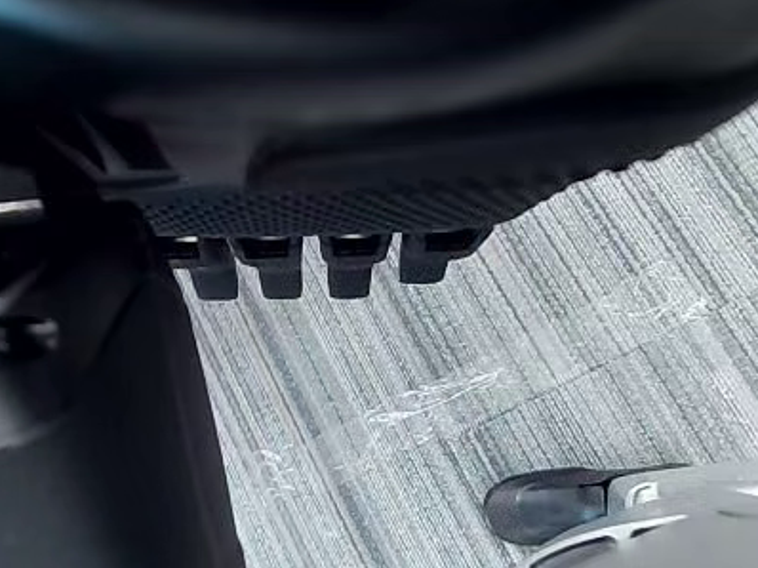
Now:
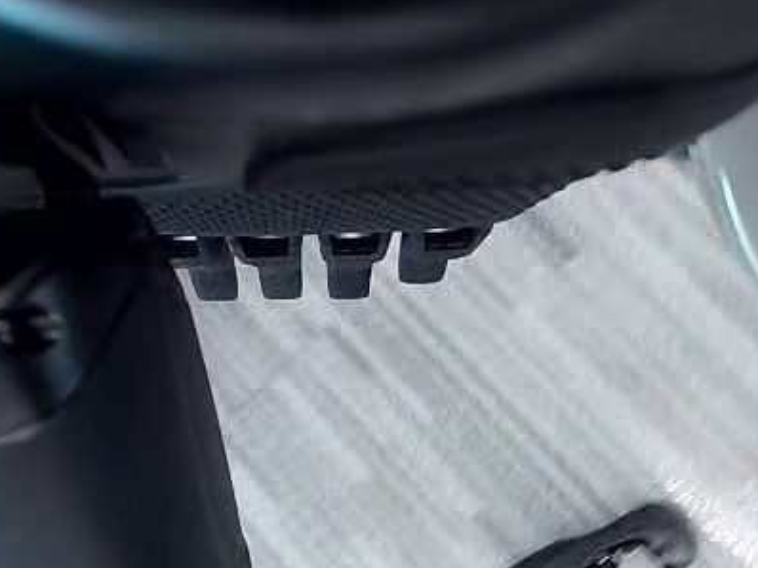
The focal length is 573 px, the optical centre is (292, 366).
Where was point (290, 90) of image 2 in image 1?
on the gripper
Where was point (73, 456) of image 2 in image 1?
on the gripper
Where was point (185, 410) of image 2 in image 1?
on the gripper
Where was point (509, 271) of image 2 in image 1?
[336, 561]
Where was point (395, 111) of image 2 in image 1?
on the gripper
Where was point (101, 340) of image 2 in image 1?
on the gripper
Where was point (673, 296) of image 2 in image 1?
out of view
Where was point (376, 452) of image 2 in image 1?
out of view
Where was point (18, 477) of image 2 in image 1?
on the gripper
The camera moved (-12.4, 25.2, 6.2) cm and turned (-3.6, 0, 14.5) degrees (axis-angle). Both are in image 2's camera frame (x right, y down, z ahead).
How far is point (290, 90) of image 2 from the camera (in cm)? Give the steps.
Same point in image 1: it moves with the camera, so can't triangulate
Estimated depth ~ 4.5 cm
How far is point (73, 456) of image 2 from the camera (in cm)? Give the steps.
Same point in image 1: it moves with the camera, so can't triangulate
Estimated depth ~ 4.8 cm
